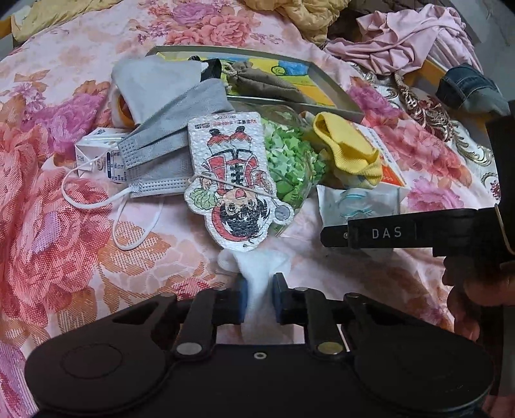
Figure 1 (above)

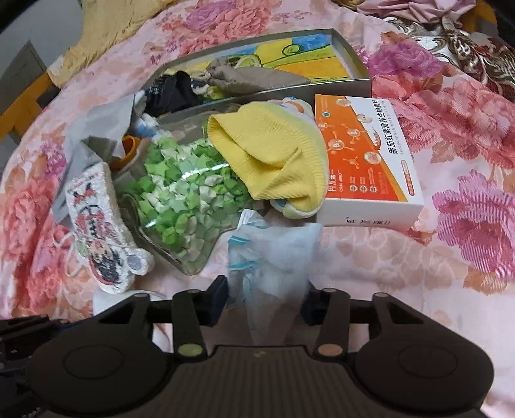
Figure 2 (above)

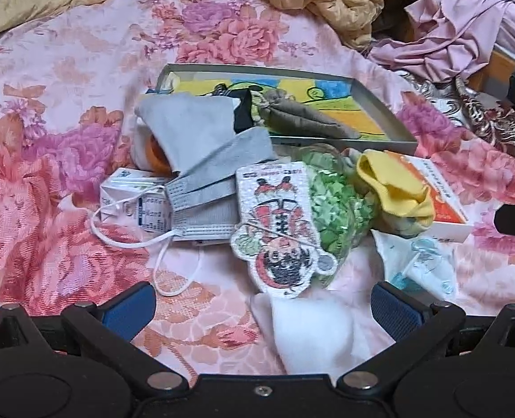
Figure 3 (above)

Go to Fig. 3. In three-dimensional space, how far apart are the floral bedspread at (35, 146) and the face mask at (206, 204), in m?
0.217 metres
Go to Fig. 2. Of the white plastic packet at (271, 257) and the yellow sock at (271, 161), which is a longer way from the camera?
the yellow sock
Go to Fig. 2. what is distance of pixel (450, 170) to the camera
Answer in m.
0.160 metres
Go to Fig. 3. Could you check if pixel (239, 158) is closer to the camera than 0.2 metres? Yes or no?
no
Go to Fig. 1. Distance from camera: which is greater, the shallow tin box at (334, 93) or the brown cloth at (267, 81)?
the shallow tin box
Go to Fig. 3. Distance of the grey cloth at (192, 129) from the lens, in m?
0.288 metres
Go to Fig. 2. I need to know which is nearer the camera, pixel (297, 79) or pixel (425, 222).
pixel (425, 222)
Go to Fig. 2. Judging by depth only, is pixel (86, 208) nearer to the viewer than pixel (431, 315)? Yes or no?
no
